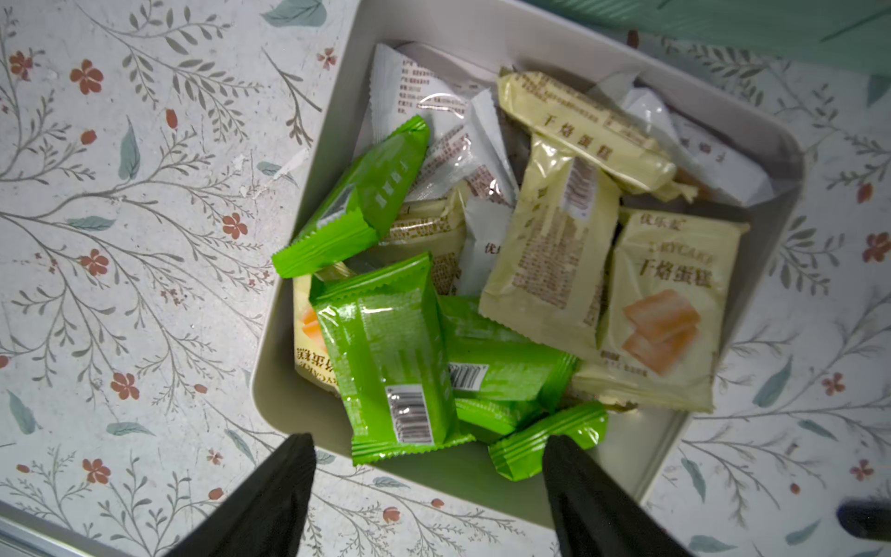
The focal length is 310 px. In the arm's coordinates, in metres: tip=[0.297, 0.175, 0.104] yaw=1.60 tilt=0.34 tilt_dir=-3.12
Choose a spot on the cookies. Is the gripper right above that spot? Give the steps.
Cookies: pixel (550, 251)
Spot straight below the gripper: (433, 406)
Error right in the picture: about 0.044 m
Error up in the picture: about 0.055 m
Picture right, in the arm's axes = (cos(yaw), sin(yaw)) = (cos(1.60), sin(1.60)) = (-0.029, 1.000)
Picture up, in the arm's axes = (-sin(yaw), cos(yaw)) = (-1.000, -0.029)
Move = error right * picture right + error up * picture up = 0.044 * (-0.029, 1.000) + 0.055 * (-1.000, -0.029) = (-0.056, 0.042) m
Goal = tip + move = (0.297, 0.175) + (-0.056, 0.042) = (0.241, 0.217) m
Length of the move = sqrt((-0.056)^2 + 0.042^2) = 0.070 m
Lined up (within 0.02 m)? 0.070 >= 0.02, so no
